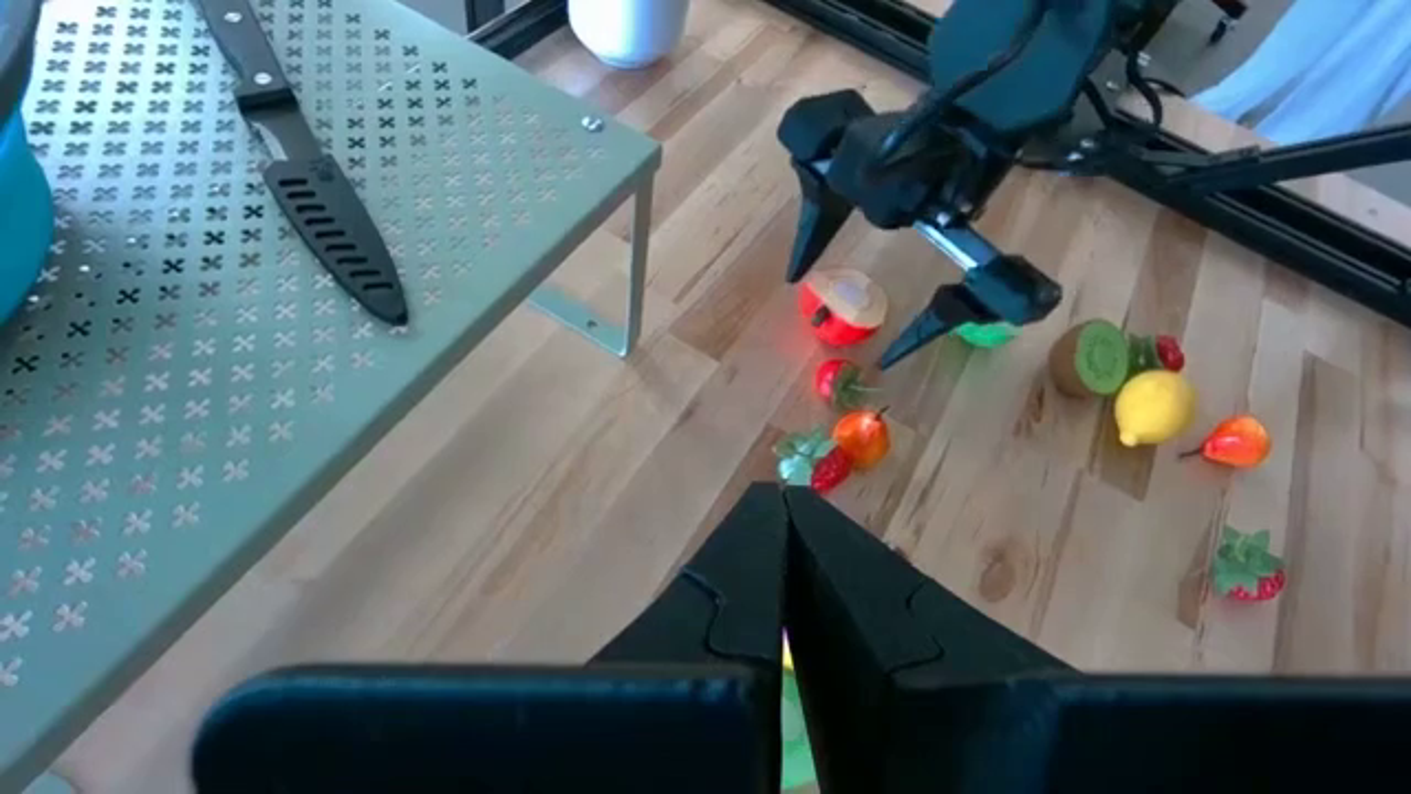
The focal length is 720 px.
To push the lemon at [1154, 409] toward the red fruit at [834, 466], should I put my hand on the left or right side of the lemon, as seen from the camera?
right
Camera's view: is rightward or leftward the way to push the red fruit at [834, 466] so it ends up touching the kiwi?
rightward
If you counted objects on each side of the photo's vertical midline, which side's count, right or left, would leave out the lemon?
left
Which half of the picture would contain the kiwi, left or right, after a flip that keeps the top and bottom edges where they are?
left
